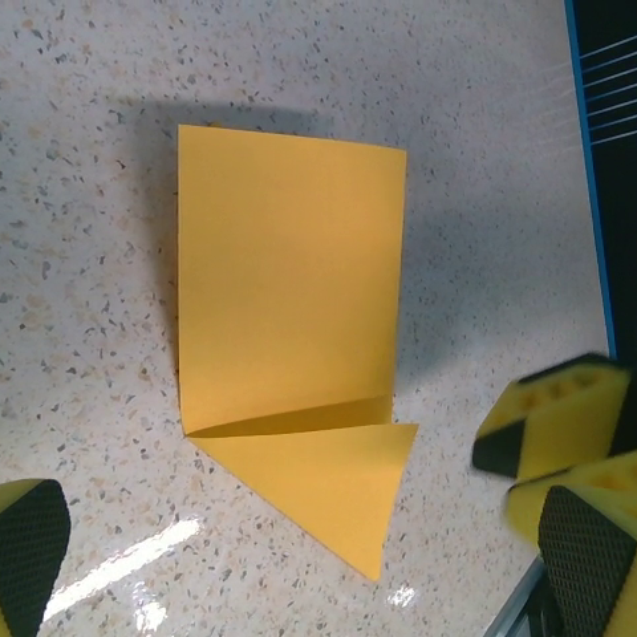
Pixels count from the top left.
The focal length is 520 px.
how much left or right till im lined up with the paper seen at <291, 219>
Left by 0.005 meters.
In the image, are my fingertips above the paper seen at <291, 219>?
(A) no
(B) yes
(A)
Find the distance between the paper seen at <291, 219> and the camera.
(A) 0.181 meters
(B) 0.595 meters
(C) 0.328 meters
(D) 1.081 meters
(A)
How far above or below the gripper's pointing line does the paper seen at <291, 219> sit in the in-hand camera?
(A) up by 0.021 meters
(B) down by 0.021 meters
(A)
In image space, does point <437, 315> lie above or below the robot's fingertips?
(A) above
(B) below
(A)
